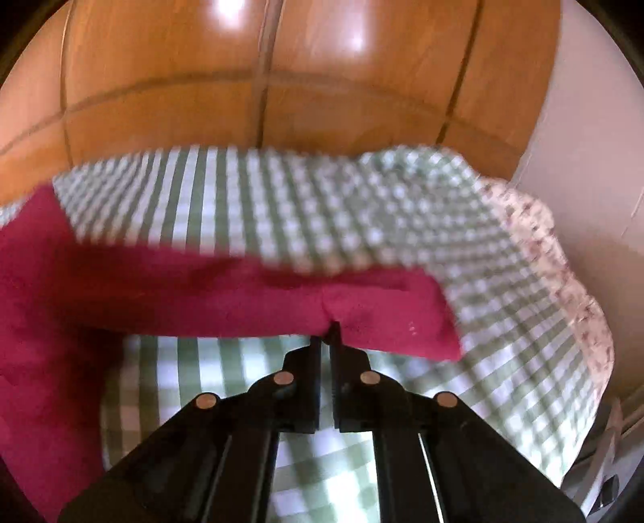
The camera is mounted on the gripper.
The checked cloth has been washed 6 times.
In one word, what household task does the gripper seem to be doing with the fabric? Folding
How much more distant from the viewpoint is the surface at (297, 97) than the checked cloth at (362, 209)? 2.3 inches.
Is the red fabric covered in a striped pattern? No, the red fabric is a plain solid colour.
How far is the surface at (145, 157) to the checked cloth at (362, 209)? 13.9 inches.
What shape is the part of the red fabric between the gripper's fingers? It is a long, narrow strip, like a sleeve.
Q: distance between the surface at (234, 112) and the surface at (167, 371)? 15.6 inches.
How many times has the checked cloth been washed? The checked cloth has been washed 6 times.
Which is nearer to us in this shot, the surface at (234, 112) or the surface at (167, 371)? The surface at (167, 371).
